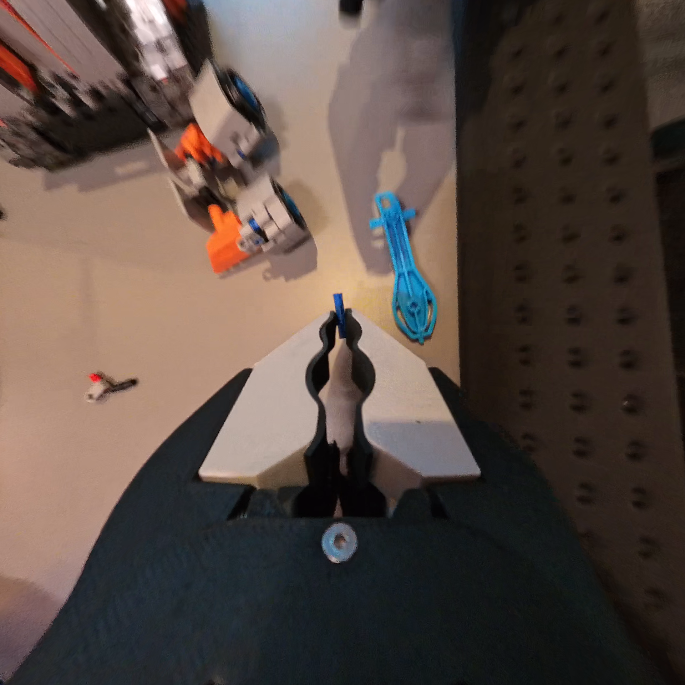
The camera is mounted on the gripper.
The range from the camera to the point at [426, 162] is 0.19 m.
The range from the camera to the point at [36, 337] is 0.21 m.
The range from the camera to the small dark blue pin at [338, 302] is 0.15 m.
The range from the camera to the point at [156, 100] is 0.19 m.
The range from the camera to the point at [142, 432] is 0.19 m.
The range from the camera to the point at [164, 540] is 0.05 m.
